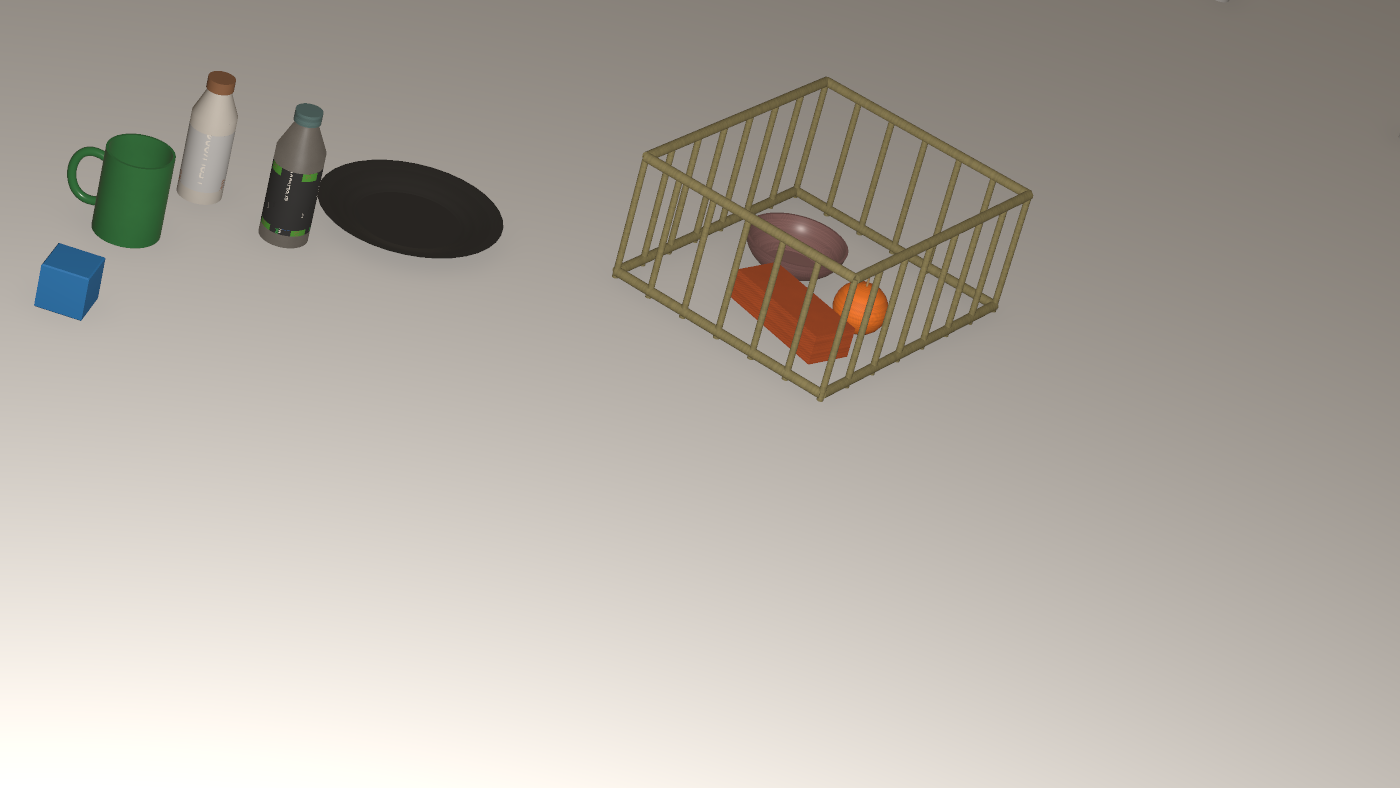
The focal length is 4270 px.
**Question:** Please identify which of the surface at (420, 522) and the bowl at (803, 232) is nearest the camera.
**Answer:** The surface at (420, 522)

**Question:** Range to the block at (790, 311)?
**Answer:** 464 centimetres

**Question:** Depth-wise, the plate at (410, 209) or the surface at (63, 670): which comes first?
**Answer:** The surface at (63, 670)

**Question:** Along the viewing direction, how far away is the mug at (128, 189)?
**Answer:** 446 centimetres

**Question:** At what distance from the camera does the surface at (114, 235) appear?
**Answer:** 449 centimetres

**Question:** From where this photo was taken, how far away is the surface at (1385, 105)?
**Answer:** 554 centimetres

